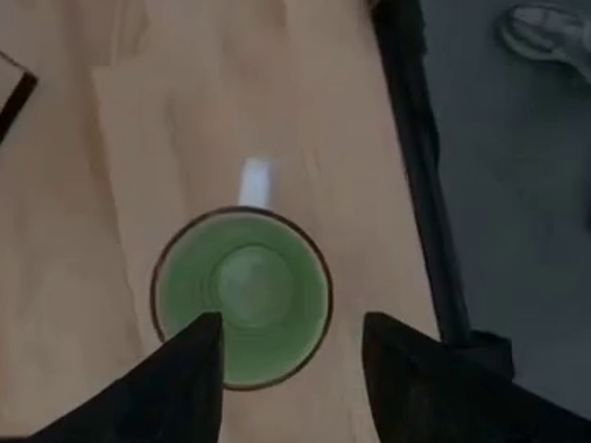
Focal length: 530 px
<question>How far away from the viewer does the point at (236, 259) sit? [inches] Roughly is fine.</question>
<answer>That's 11 inches.</answer>
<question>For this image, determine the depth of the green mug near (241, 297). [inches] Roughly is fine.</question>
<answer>11 inches, roughly.</answer>
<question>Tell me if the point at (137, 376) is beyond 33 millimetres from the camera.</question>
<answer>Yes</answer>
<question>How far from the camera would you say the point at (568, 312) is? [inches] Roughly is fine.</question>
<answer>The depth is 47 inches.</answer>
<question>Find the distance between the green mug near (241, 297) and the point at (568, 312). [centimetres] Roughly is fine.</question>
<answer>Around 112 centimetres, point to point.</answer>
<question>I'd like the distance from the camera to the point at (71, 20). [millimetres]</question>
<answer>Around 367 millimetres.</answer>
